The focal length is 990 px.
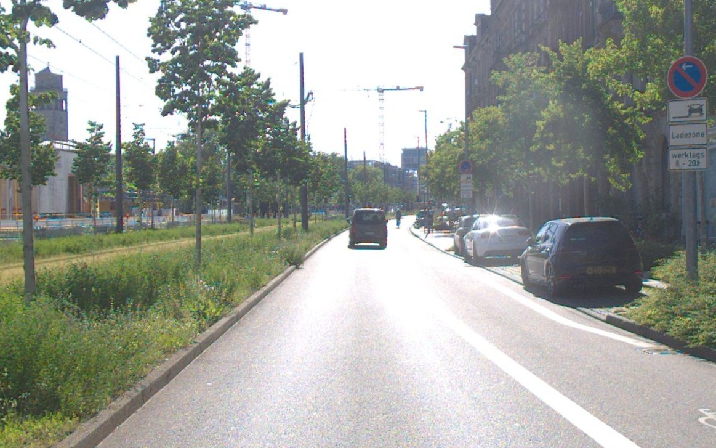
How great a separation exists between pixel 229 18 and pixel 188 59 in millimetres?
1095

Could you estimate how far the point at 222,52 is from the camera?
1907cm

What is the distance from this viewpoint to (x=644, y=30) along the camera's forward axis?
19.1 m

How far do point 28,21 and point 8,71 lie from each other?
1.62ft

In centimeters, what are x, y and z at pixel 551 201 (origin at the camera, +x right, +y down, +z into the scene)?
(1225, -133, 6266)

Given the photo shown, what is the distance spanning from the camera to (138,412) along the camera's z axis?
25.5 ft

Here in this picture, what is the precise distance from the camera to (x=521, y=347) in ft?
38.6

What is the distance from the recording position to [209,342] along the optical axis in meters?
11.3

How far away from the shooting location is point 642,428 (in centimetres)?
732

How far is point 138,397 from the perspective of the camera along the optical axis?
7.83 m

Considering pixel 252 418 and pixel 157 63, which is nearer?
pixel 252 418

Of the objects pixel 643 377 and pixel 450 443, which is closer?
pixel 450 443

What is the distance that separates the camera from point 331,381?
9256mm

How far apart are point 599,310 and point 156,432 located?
10.3 meters

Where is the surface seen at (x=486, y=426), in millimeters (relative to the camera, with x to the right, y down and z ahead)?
(954, 1438, 7406)

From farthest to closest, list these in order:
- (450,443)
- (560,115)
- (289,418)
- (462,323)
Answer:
(560,115) > (462,323) > (289,418) > (450,443)

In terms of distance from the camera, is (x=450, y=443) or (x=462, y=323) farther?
(x=462, y=323)

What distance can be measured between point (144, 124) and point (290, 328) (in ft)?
156

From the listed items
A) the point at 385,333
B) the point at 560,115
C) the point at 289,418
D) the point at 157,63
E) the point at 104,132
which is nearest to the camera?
the point at 289,418

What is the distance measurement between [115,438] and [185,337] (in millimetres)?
4352

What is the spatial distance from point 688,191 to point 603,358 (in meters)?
25.9

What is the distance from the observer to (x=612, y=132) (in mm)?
29520

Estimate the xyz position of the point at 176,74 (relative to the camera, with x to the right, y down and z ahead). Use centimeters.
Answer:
(-351, -277, 1937)
